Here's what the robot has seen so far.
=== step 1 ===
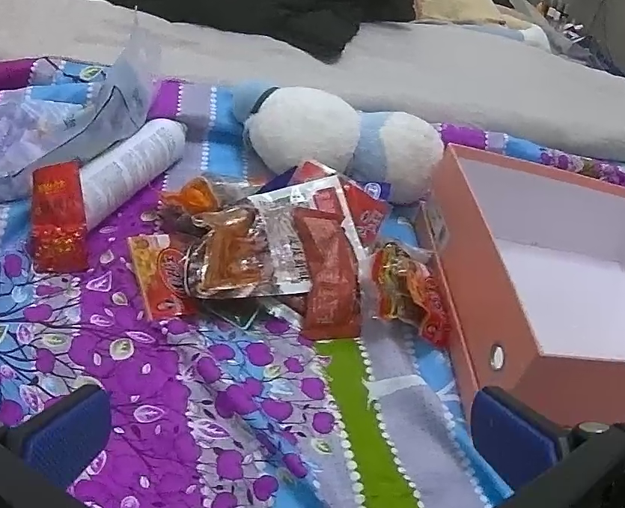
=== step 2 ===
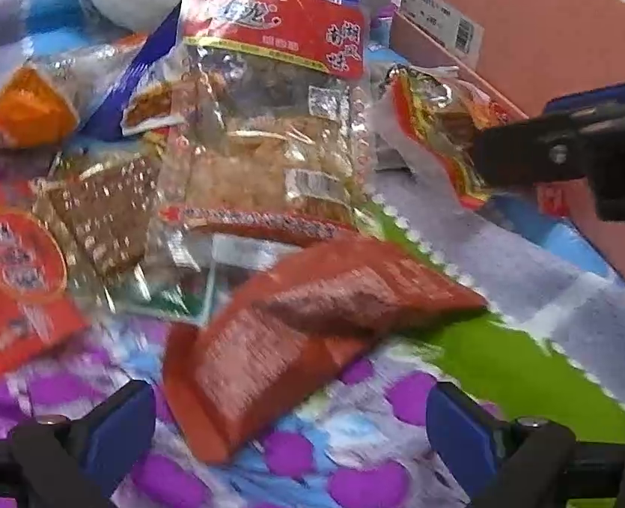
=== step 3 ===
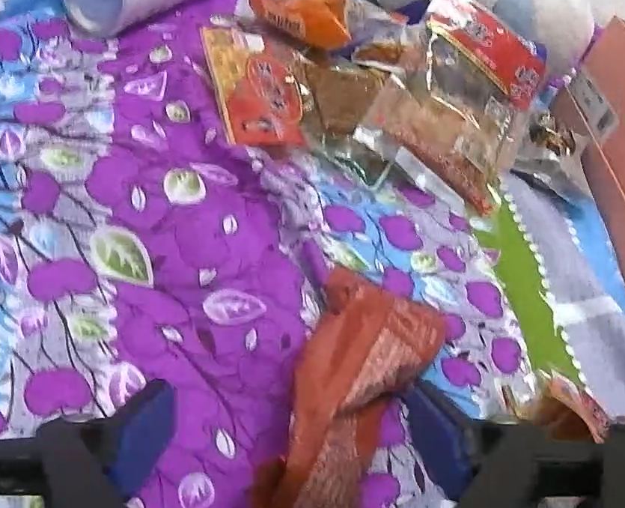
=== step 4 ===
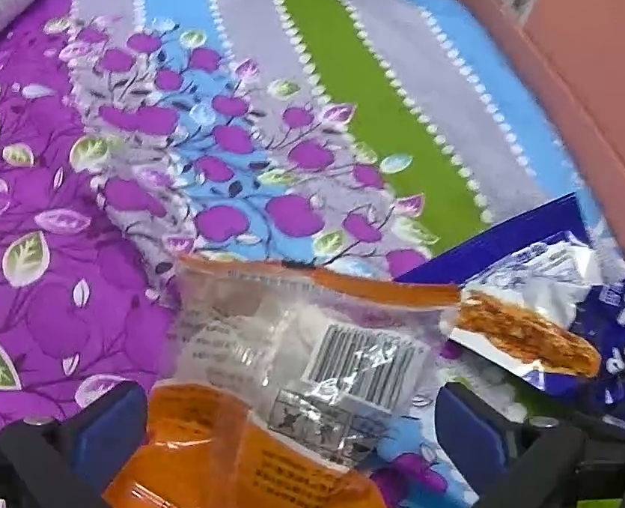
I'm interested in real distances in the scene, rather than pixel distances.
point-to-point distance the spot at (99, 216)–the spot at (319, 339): 11.3 cm
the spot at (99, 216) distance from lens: 21.2 cm
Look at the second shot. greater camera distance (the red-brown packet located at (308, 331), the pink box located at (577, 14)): the pink box
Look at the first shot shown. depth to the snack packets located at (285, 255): 52.0 cm
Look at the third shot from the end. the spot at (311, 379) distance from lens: 18.1 cm
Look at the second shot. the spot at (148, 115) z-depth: 28.3 cm
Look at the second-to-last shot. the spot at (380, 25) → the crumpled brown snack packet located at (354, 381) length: 28.2 cm
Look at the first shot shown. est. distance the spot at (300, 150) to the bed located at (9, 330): 35.8 cm
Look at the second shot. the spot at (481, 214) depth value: 26.1 cm
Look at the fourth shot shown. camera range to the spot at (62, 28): 29.6 cm
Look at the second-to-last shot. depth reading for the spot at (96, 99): 25.1 cm
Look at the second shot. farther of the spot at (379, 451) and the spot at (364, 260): the spot at (364, 260)
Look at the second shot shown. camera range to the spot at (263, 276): 19.5 cm
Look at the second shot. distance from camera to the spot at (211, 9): 27.1 cm
